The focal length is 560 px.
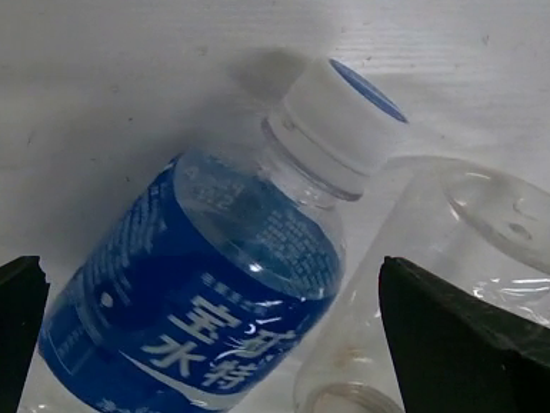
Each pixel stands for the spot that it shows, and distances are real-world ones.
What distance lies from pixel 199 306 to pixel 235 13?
0.255ft

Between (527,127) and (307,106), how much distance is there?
0.272 feet

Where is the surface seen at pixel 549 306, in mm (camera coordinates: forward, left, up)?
(177, -83, -31)

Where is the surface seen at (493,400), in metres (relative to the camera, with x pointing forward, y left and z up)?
(0.087, -0.033, -0.030)

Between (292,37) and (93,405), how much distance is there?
115mm

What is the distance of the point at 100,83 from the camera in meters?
0.152

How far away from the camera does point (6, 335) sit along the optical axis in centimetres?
12.2

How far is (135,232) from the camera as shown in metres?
0.139

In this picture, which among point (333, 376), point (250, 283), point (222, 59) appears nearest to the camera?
point (250, 283)

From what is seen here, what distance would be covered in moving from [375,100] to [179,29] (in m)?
0.062

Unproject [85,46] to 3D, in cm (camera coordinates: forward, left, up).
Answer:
(14.5, 5.1, 4.3)

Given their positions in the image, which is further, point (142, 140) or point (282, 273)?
point (142, 140)

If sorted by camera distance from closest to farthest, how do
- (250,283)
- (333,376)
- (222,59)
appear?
(250,283) < (222,59) < (333,376)

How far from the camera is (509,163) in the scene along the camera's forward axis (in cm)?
20.6

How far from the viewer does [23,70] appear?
145 millimetres

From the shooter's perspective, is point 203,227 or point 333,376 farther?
point 333,376

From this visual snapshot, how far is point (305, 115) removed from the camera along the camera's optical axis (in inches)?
6.53

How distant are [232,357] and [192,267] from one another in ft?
0.088

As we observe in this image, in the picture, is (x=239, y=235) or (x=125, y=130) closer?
(x=239, y=235)

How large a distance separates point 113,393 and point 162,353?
20 millimetres

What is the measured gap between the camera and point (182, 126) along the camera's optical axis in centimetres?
16.6

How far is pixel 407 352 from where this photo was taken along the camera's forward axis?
0.424ft

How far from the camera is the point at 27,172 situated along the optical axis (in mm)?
164
